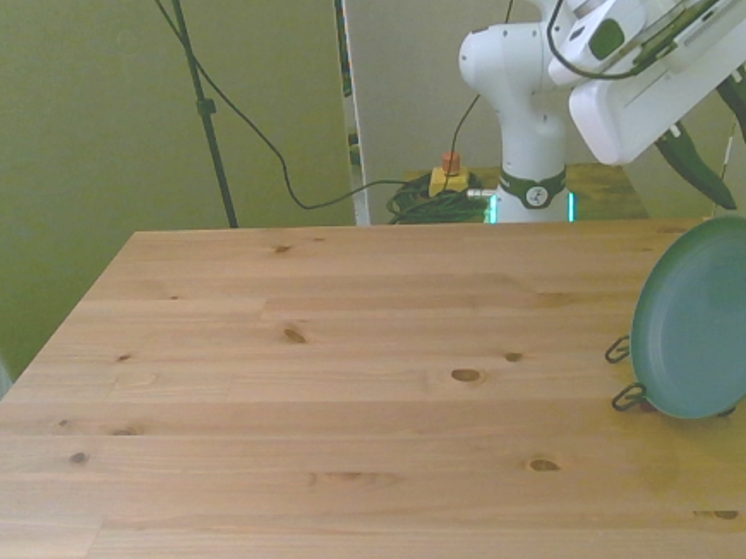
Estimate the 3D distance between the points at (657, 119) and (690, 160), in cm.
5.0
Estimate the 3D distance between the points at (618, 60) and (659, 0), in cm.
5.3
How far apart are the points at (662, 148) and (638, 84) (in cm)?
6.5
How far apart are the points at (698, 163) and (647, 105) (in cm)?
7.2
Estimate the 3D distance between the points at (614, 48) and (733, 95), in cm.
13.0
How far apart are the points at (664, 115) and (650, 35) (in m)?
0.065
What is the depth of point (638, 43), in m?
0.548
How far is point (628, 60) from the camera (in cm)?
53.5
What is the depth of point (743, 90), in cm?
58.2
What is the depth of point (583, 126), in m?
0.560
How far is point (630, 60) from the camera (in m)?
0.536
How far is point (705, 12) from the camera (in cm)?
56.2
